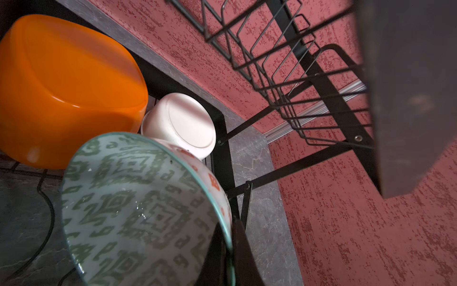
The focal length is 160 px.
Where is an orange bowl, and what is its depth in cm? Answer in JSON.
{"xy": [73, 90], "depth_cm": 11.3}
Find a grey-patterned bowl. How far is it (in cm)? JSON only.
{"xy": [141, 216], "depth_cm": 13.7}
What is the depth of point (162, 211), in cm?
13.8
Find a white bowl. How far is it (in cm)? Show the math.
Position in the image: (178, 121)
Edges: (151, 109), (215, 136)
Apparent span = sqrt((215 - 151)**2 + (136 - 109)**2) = 69 px
True span ~ 10.0 cm
Depth = focal length * true span / apparent span = 160 * 10.0 / 69 = 23.2 cm
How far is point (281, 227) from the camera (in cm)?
44.8
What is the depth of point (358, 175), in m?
0.465
